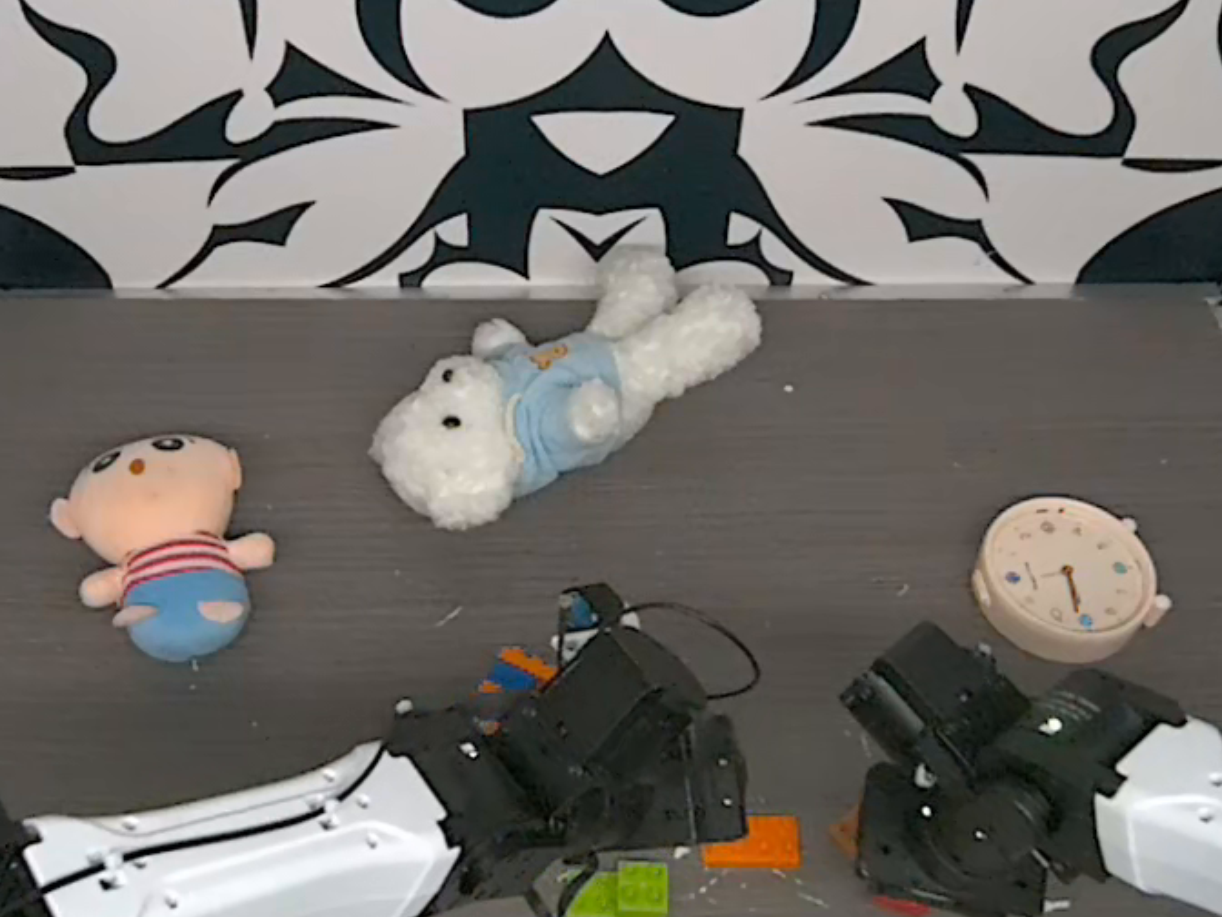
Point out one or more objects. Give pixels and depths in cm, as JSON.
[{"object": "lime green 2x2 lego brick", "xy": [639, 885], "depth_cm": 86.8}, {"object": "white teddy bear blue shirt", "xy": [482, 426], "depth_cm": 102.4}, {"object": "pink round toy clock", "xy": [1053, 570], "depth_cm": 102.4}, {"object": "plush doll striped shirt", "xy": [166, 503], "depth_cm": 99.0}]
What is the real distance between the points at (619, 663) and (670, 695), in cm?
2.9
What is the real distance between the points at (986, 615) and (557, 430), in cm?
34.6
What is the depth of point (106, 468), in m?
0.993
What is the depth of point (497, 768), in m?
0.624
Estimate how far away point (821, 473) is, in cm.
111.1
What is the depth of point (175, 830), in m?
0.501
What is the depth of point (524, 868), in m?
0.620
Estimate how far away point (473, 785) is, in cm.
61.8
